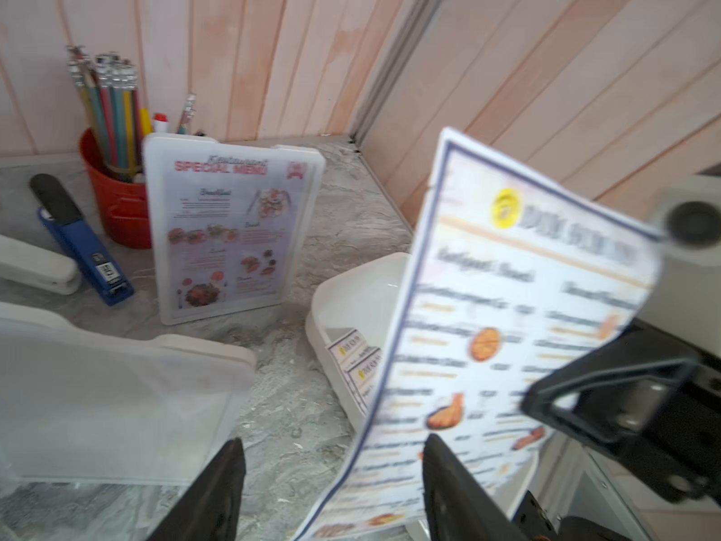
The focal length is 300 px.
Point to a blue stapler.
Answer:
(81, 238)

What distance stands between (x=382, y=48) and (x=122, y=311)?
0.646 meters

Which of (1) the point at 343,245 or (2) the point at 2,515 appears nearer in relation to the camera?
(2) the point at 2,515

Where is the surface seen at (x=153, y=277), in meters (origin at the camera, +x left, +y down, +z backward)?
(0.268, 0.009, -0.368)

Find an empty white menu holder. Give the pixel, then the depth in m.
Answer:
(70, 388), 0.166 m

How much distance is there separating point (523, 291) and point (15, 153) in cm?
58.7

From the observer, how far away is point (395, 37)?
0.635m

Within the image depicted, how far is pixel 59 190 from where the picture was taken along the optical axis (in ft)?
1.011

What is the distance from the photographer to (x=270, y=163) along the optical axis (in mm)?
285

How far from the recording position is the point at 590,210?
0.119 m

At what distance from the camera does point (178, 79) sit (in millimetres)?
428

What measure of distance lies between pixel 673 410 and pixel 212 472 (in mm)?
209

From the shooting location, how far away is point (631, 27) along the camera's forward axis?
45.7cm

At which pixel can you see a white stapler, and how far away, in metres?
(10,260), 0.273 metres

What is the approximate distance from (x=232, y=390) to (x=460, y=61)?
2.153ft

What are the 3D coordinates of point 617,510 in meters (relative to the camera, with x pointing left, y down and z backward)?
(-0.446, 0.394, -0.567)

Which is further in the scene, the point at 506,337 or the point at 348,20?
the point at 348,20

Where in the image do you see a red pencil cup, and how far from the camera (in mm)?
(112,205), 313 mm

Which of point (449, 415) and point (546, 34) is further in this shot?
point (546, 34)

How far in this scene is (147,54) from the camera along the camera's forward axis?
0.381m

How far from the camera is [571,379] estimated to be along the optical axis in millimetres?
147
